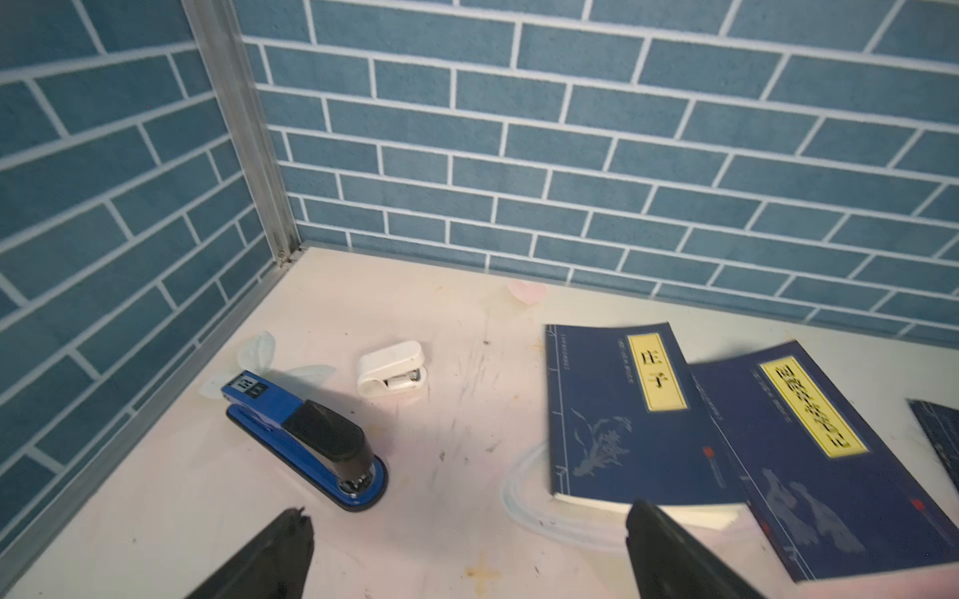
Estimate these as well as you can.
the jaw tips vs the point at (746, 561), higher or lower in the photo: higher
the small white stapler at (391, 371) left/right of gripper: left
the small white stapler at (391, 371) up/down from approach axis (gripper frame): down: 9 cm
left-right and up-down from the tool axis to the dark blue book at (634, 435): right: 14 cm and down: 12 cm
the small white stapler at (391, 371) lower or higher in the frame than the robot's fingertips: higher
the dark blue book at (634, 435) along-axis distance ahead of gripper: 15 cm
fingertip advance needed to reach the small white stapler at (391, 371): 19 cm
